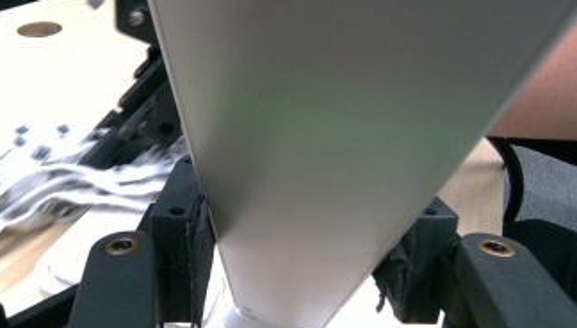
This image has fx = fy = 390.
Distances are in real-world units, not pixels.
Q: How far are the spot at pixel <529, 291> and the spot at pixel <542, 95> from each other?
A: About 9.1 in.
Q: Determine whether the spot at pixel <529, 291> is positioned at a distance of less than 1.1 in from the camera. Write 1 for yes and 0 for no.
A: 0
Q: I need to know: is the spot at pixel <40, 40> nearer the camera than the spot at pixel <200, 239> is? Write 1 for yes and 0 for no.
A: 0
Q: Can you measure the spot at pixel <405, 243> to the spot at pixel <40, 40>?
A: About 18.7 in.
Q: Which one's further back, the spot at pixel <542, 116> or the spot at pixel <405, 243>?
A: The spot at pixel <542, 116>.
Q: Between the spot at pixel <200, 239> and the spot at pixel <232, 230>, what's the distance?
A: About 0.5 in.
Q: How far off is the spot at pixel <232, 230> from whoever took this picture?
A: About 3.7 in.
